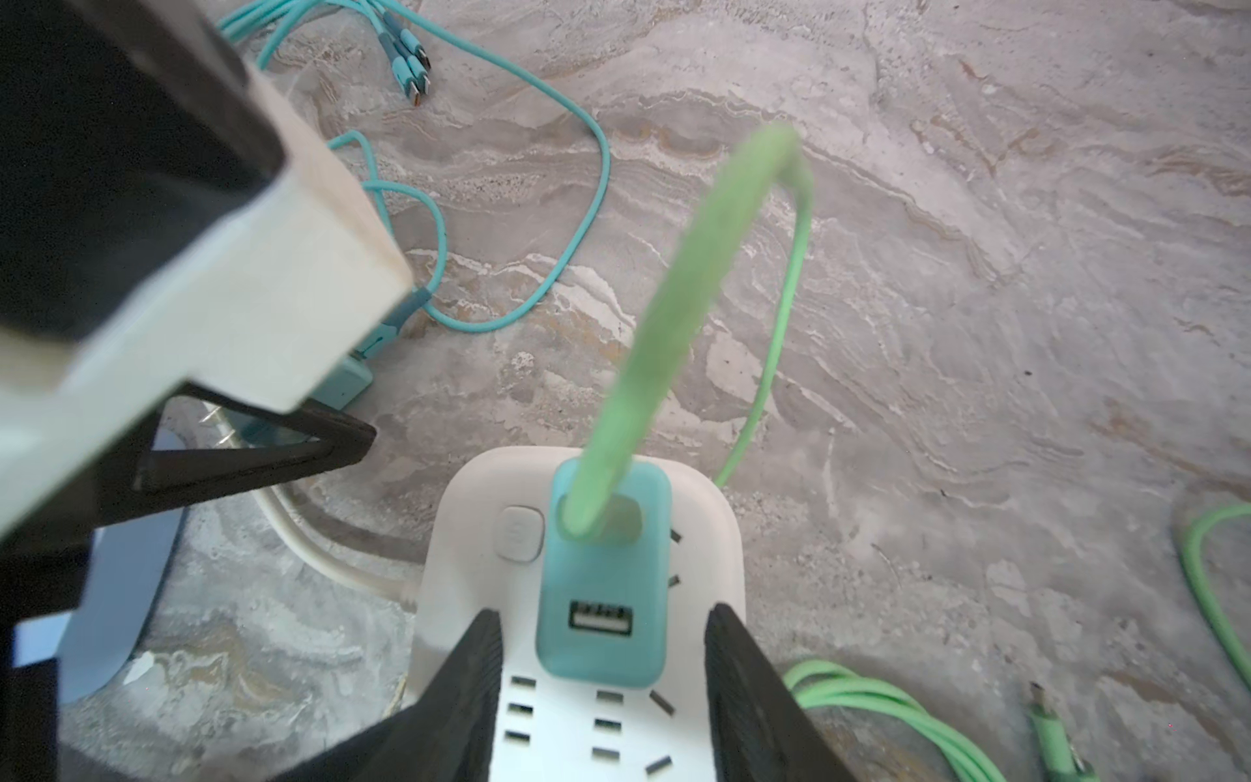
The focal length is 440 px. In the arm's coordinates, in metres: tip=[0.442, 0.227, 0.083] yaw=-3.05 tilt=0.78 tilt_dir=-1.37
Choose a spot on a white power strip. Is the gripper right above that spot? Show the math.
White power strip: pixel (575, 717)
Spot straight below the gripper: (590, 631)
Error right in the image ≈ -0.007 m
Error up in the image ≈ -0.026 m
Image right, in the arm's axes = (cos(yaw), sin(yaw)) = (cos(-3.05), sin(-3.05)) = (-0.996, -0.091)
Image up, in the arm's axes = (-sin(yaw), cos(yaw)) = (0.091, -0.996)
Move = error right × image right + error up × image up = -0.007 × (-0.996, -0.091) + (-0.026) × (0.091, -0.996) = (0.005, 0.027) m
Target = tip + move = (0.442, 0.227) + (0.005, 0.027) = (0.447, 0.254) m
Distance to move = √(0.005² + 0.027²) = 0.027 m
Lined up (within 0.02 m)? 0.027 ≥ 0.02, so no
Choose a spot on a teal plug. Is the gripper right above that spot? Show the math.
Teal plug: pixel (610, 575)
Spot straight below the gripper: (590, 631)
Error right in the image ≈ 0.005 m
Error up in the image ≈ 0.012 m
Image right, in the arm's axes = (cos(yaw), sin(yaw)) = (cos(-3.05), sin(-3.05)) = (-0.996, -0.091)
Image up, in the arm's axes = (-sin(yaw), cos(yaw)) = (0.091, -0.996)
Move = error right × image right + error up × image up = 0.005 × (-0.996, -0.091) + 0.012 × (0.091, -0.996) = (-0.004, -0.012) m
Target = tip + move = (0.442, 0.227) + (-0.004, -0.012) = (0.438, 0.215) m
Distance to move = √((-0.004)² + (-0.012)²) = 0.013 m
Lined up (within 0.02 m)? 0.013 < 0.02, so yes
